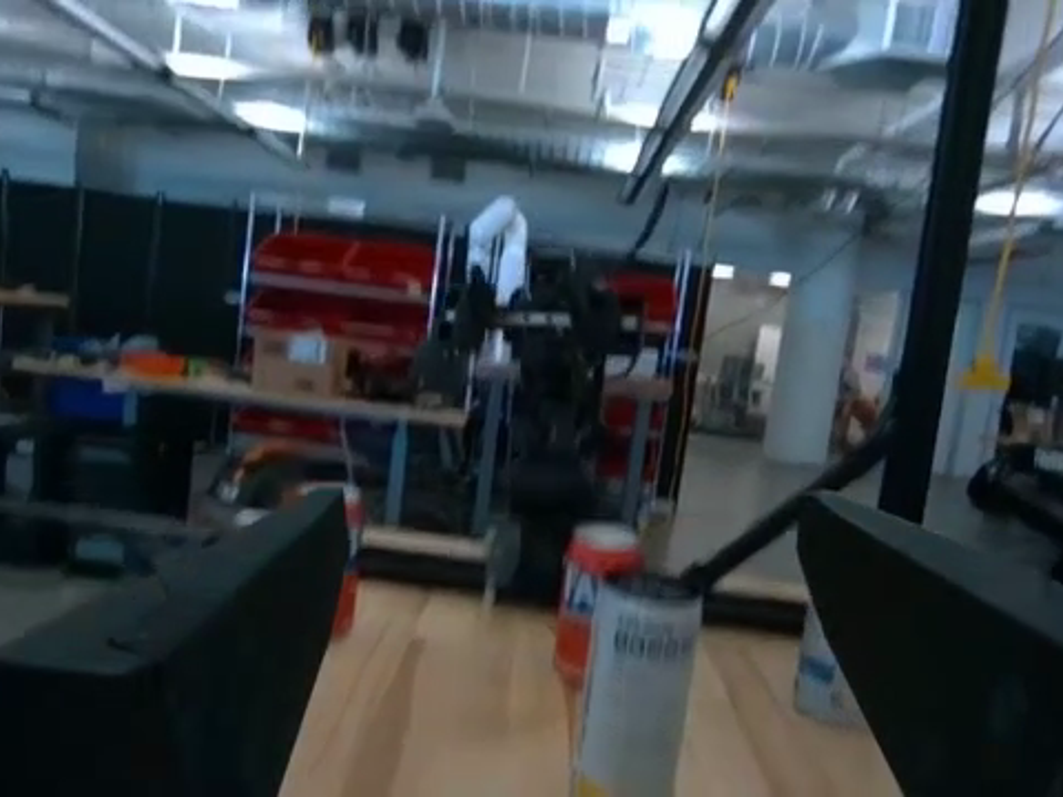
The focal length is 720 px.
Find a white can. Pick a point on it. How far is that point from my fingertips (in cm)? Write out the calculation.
Where the fingertips would meet: pixel (591, 530), depth ≈ 11.0 cm
White can: pixel (645, 607), depth ≈ 36.8 cm
Forward = object depth - fingertip depth = 36.8 - 11.0 = 25.8 cm
Right of the fingertips ≈ 5.2 cm
Down from the fingertips ≈ 8.5 cm
Total distance = √(forward² + right² + down²) = √(25.8² + 5.2² + 8.5²) = 27.7 cm
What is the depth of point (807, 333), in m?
5.028
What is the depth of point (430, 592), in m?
0.762
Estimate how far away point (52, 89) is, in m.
4.582
